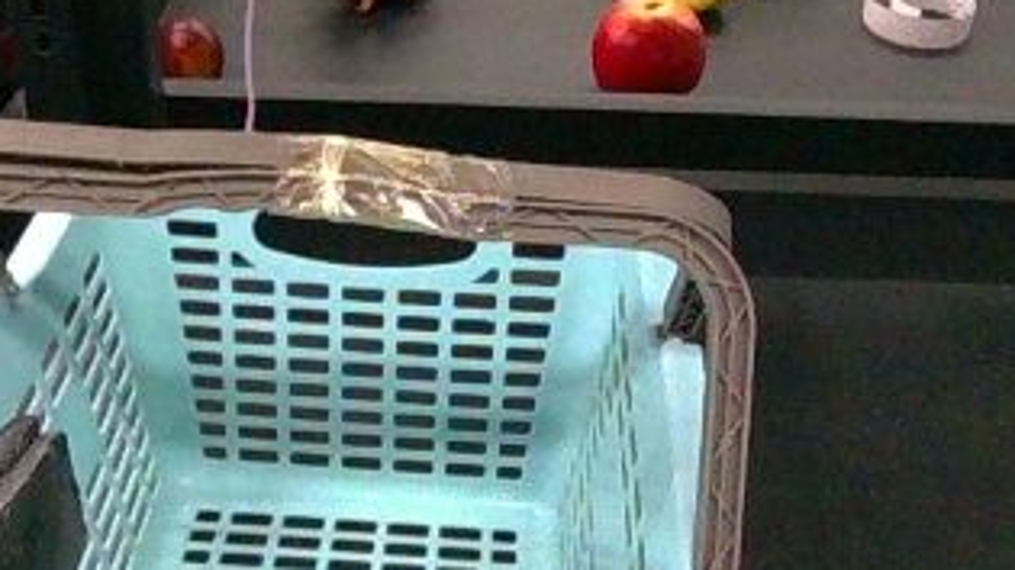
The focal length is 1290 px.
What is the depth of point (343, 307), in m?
0.65
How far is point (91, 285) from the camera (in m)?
0.60
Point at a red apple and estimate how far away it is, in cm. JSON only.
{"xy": [646, 43], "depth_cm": 106.3}
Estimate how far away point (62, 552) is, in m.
0.10
